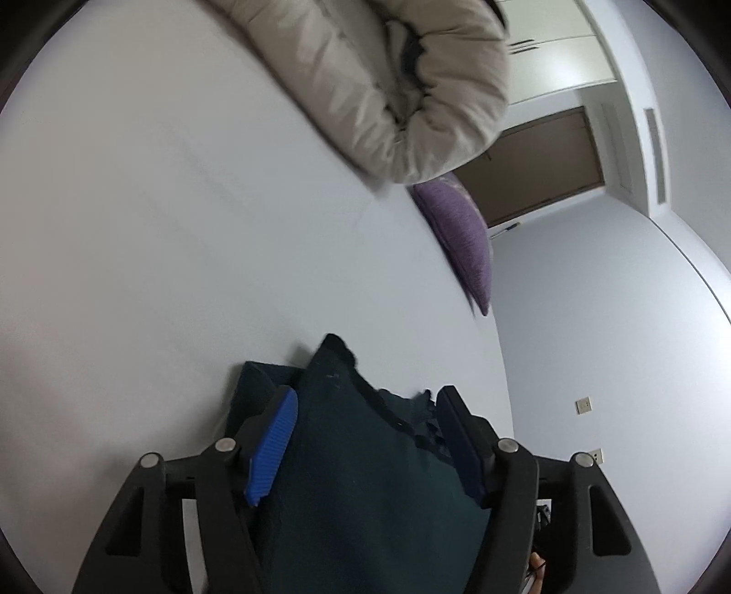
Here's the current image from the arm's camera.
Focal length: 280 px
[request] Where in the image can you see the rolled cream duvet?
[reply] <389, 92>
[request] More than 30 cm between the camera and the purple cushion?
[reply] Yes.
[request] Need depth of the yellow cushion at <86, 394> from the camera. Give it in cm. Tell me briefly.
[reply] I can't answer that: there isn't a yellow cushion in the photo.
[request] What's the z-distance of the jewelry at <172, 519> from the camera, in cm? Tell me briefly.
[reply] No jewelry in view, so I can't say.
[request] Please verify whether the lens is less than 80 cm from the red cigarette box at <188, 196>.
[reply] The camera can't see the red cigarette box from here.
